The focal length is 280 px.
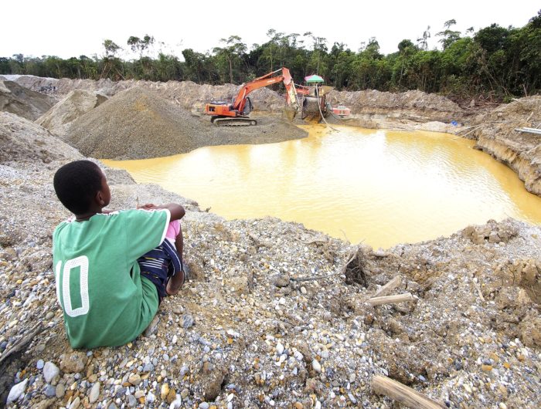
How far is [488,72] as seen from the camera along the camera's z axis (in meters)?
17.5

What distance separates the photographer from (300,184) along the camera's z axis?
7852mm

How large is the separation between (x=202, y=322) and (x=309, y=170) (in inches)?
302

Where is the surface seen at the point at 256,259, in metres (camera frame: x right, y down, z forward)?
(-0.14, 0.57, 2.87)

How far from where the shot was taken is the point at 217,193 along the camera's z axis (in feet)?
23.9

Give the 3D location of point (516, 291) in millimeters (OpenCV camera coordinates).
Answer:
(2216, 783, 2504)

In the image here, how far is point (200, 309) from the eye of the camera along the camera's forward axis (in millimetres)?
1991

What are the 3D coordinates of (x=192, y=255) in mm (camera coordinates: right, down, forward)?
(-743, 487, 2633)

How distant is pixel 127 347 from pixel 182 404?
458 mm

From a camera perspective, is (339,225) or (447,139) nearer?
(339,225)

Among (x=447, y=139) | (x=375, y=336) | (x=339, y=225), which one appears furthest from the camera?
(x=447, y=139)

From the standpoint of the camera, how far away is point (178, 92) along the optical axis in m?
24.9

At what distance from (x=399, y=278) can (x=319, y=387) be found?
1485mm

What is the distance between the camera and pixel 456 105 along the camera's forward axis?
59.4 feet

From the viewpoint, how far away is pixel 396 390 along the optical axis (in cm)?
160

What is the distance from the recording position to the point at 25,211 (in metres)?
3.24

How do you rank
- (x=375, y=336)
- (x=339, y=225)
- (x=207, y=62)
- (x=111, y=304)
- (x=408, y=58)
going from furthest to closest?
(x=207, y=62)
(x=408, y=58)
(x=339, y=225)
(x=375, y=336)
(x=111, y=304)

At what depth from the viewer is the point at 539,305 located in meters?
2.36

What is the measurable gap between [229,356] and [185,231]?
5.40ft

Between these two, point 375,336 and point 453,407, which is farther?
point 375,336

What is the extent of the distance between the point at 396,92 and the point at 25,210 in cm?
2408

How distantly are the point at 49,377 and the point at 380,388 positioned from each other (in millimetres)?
1811

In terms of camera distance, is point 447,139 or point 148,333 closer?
point 148,333
